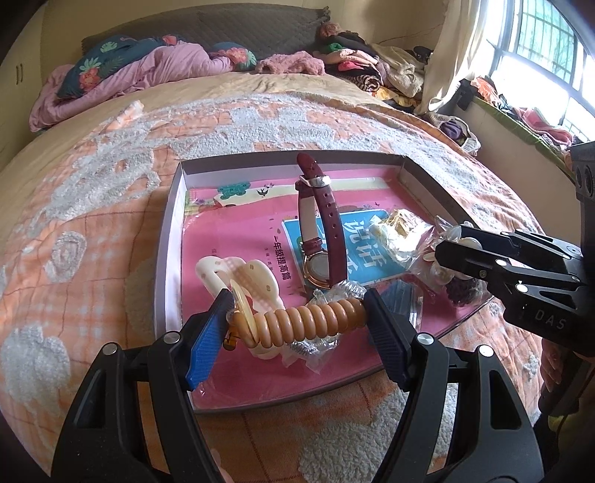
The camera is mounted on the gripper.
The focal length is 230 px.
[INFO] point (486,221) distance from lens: 27 cm.
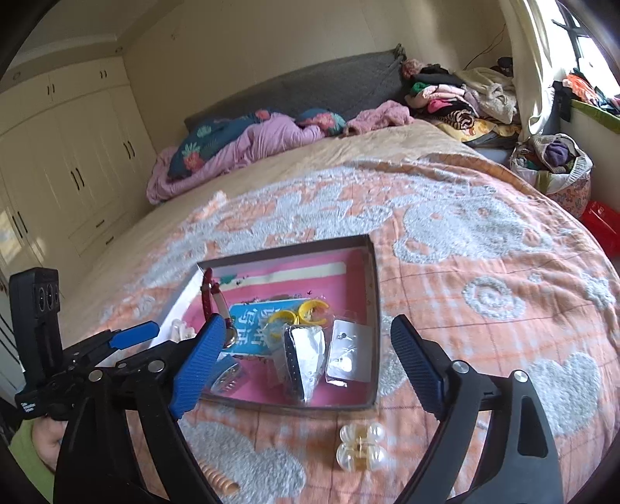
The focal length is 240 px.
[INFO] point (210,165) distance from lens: 140 cm.
